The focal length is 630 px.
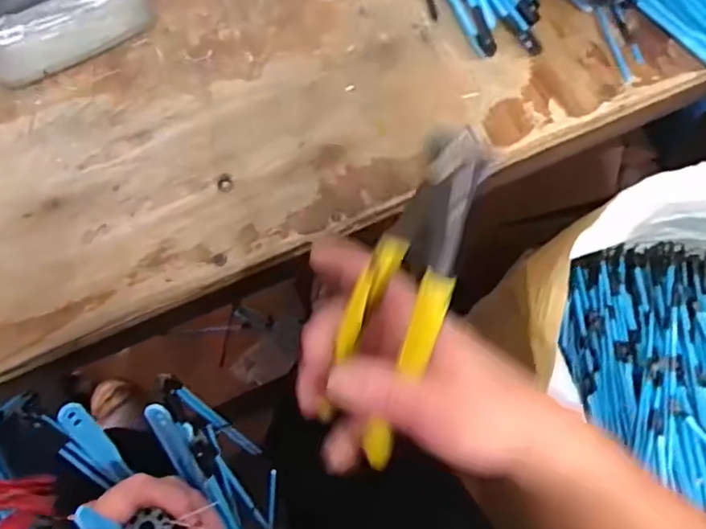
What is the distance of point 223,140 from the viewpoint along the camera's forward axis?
0.411m

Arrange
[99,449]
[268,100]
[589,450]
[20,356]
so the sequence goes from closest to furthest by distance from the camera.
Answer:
1. [589,450]
2. [99,449]
3. [20,356]
4. [268,100]

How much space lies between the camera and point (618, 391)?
62.5 cm

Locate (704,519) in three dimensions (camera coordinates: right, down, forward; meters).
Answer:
(0.161, 0.117, 0.286)

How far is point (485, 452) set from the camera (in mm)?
288

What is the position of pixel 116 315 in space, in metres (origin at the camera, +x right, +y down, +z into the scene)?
(-0.142, 0.031, 0.375)

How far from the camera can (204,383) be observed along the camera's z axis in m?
1.228

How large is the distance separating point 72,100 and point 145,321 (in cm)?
16.4

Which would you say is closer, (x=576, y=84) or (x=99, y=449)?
(x=99, y=449)

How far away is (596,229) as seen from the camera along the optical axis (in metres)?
0.558

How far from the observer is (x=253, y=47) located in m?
0.432

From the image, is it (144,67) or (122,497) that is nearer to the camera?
(122,497)

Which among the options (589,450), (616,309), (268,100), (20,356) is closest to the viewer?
(589,450)

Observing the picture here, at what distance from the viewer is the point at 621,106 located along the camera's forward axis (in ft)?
1.371

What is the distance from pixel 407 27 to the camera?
0.442 m

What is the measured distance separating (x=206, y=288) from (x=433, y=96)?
19.4cm

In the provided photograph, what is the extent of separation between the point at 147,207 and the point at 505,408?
0.251 metres

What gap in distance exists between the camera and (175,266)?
0.382 m

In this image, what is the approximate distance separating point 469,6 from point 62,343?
337 millimetres

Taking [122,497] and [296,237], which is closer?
[122,497]

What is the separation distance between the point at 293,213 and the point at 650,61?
26.1cm

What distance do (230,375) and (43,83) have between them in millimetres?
881

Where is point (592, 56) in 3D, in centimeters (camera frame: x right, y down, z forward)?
(16.1, -14.0, 42.2)
